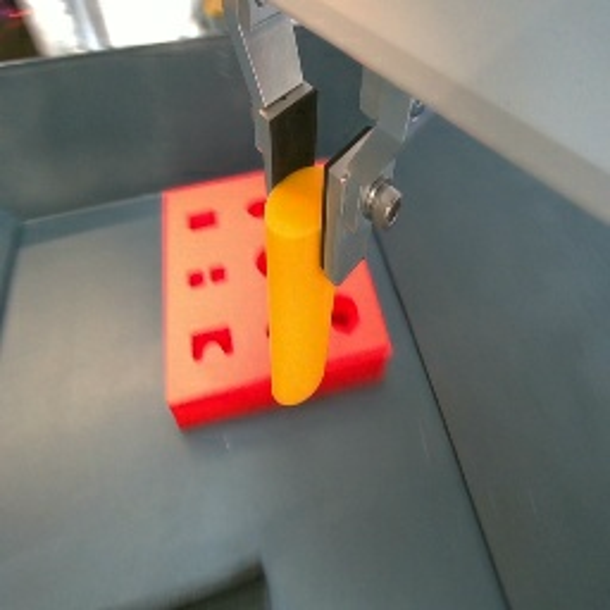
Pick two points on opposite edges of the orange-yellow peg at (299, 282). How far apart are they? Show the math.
True size ≈ 10.3 cm
Endpoints: (296, 173), (303, 399)
Apparent size = √((303 − 296)² + (399 − 173)²) = 226 px
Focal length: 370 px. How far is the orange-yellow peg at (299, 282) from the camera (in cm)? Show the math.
Depth = focal length × true size / apparent size = 370 × 10.3 / 226 = 16.9 cm
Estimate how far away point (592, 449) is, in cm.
30.2
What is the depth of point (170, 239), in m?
0.45
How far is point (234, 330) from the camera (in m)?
0.39
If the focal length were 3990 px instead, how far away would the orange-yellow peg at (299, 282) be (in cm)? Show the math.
Depth = focal length × true size / apparent size = 3990 × 10.3 / 226 = 181.8 cm
